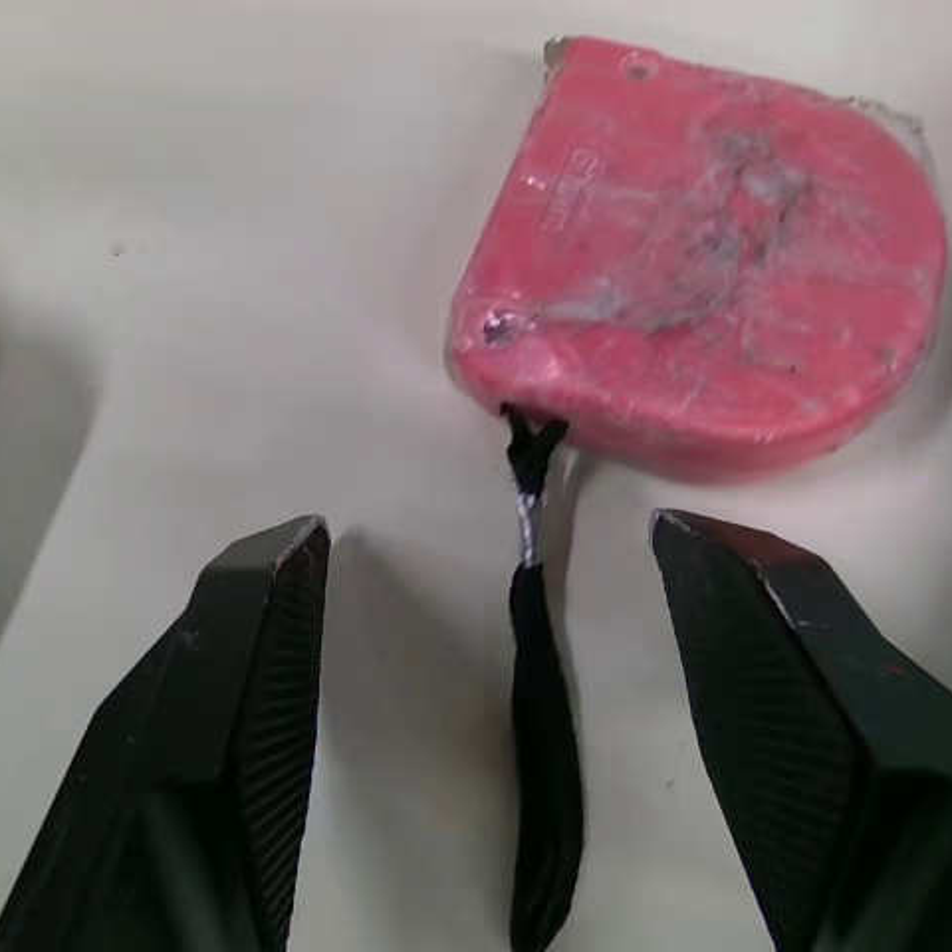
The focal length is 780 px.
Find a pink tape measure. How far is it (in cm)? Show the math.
Position in the image: (711, 248)
Edges: (488, 217), (931, 333)
Span in the image = sqrt((931 - 488)^2 + (333 - 217)^2) = 458 px
Actual span: about 5.8 cm
Depth = focal length * actual span / span in the image = 780 * 5.8 / 458 = 9.9 cm
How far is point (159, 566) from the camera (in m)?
0.103
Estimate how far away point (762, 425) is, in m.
0.093
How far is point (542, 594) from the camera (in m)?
0.101
